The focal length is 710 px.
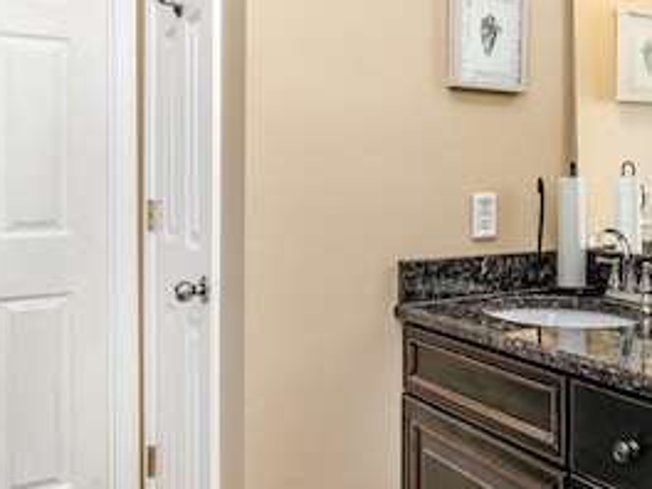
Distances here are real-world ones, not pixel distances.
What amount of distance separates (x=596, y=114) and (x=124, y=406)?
5.73 ft

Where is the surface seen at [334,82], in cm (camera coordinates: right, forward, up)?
(3, 163, 37)

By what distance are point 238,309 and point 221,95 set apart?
0.49 meters

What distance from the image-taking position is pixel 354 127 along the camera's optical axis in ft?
5.43

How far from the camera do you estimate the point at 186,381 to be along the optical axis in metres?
2.07

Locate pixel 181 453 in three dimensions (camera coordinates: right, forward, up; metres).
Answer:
(-0.36, 2.14, -0.55)

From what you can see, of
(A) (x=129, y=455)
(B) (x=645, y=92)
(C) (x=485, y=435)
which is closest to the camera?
(C) (x=485, y=435)

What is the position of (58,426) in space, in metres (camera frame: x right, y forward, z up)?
(-0.78, 2.54, -0.54)

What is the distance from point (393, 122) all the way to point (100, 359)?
1358 mm

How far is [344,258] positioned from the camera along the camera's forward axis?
1.68 m

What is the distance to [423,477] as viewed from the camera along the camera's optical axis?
172 centimetres

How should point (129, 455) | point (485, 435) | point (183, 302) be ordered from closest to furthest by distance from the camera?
1. point (485, 435)
2. point (183, 302)
3. point (129, 455)

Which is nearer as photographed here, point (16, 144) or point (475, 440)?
point (475, 440)

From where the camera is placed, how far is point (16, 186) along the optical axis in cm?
242

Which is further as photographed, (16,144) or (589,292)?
(16,144)

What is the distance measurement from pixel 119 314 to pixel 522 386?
5.08 feet

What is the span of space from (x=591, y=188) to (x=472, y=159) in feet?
1.23

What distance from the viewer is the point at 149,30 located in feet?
7.90

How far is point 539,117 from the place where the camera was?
187 centimetres

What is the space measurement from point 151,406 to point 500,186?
4.41ft

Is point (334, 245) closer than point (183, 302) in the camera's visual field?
Yes

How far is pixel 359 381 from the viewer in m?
1.74

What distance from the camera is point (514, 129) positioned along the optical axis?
6.04 ft
